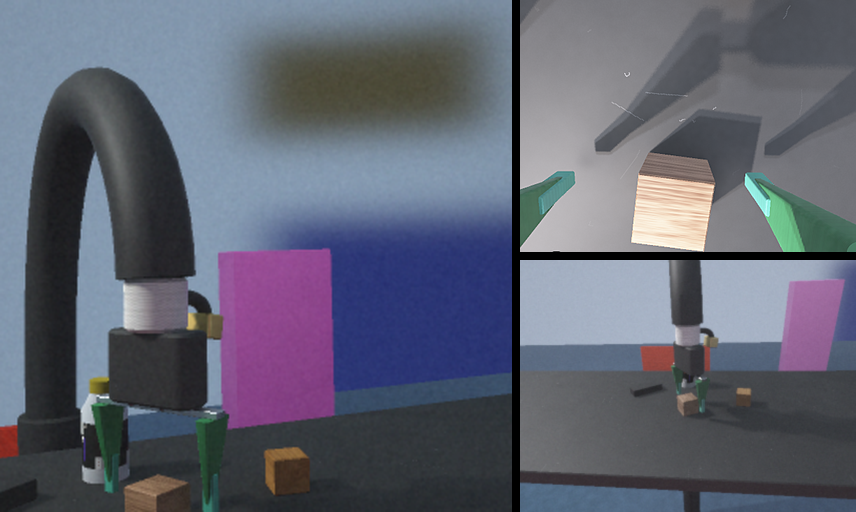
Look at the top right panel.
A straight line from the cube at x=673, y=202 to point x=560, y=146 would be 89 mm long.
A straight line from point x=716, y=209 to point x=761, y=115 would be 71 mm long.
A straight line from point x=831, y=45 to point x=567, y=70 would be 165 mm long.
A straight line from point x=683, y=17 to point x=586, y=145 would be 103 mm long.
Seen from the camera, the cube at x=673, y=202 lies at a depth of 122 mm.
